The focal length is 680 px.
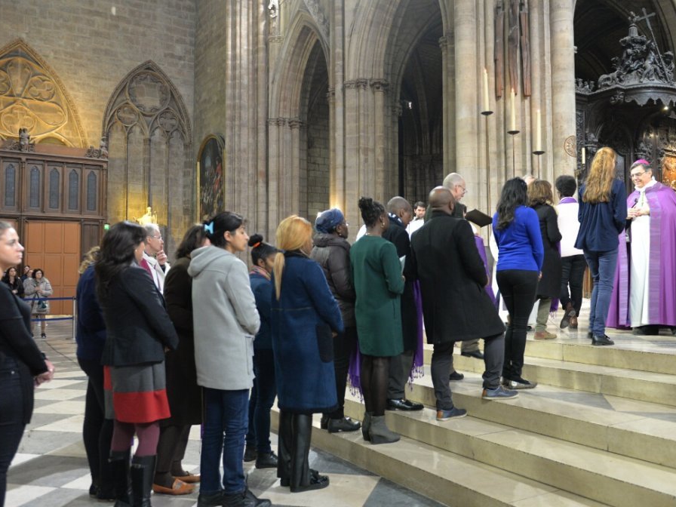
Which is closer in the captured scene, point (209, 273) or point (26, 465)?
point (209, 273)

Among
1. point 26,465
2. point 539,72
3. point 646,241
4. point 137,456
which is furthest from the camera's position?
point 539,72

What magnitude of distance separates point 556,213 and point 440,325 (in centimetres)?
189

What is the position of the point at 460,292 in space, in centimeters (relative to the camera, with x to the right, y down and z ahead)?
(78, 25, 431)

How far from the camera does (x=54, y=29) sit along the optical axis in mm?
22211

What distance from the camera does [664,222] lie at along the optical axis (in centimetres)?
564

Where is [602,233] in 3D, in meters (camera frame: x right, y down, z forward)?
(2.00, -0.15, 5.10)

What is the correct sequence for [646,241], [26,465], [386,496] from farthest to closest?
1. [646,241]
2. [26,465]
3. [386,496]

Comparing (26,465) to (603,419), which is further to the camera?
(26,465)

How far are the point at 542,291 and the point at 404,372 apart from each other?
60.8 inches

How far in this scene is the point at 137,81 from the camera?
23459mm

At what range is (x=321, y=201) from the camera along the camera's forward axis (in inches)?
861

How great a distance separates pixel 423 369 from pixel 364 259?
6.22 ft

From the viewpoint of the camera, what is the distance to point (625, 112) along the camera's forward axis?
41.5 ft

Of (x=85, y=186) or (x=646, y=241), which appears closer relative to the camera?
(x=646, y=241)

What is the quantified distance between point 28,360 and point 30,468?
6.84 feet

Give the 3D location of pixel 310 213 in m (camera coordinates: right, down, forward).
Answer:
(-0.86, -1.25, 21.53)

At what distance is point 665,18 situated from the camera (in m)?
17.1

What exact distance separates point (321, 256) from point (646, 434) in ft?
7.38

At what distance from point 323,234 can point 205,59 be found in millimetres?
20330

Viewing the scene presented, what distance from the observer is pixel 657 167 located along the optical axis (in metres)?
13.7

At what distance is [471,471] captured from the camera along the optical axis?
153 inches

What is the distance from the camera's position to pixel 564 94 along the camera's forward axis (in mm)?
11016
